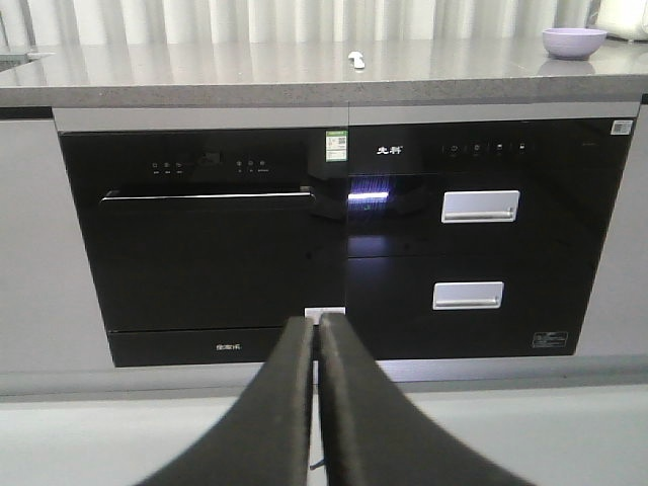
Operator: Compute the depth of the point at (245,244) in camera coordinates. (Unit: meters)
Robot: 1.104 m from the camera.
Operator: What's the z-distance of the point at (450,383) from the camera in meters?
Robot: About 1.343 m.
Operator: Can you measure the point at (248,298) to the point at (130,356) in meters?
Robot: Looks like 0.341 m.
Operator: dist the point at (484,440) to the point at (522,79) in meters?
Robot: Roughly 0.815 m.
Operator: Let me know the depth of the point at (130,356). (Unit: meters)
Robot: 1.245 m or so.
